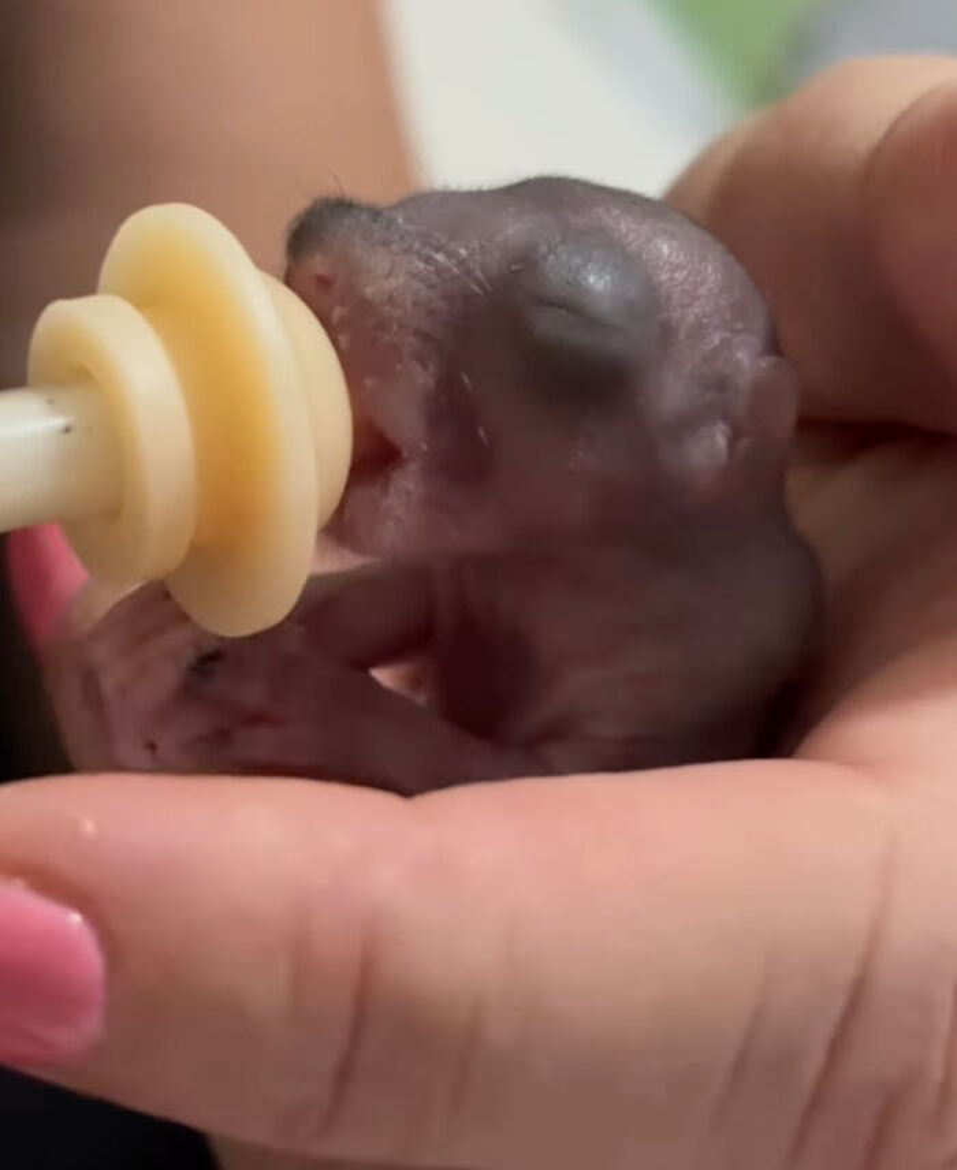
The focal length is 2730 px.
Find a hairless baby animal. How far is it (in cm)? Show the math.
Location: (509, 511)
Edges: (137, 768), (749, 282)
Size in the image = √((749 − 137)² + (768 − 282)²) = 781 px
Real size ≈ 4.4 cm
Distance from the camera = focal length × real size ÷ size in the image = 2730 × 4.4 ÷ 781 = 15.4 cm
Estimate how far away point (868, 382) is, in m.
0.184
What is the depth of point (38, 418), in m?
0.126
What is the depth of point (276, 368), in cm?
12.6
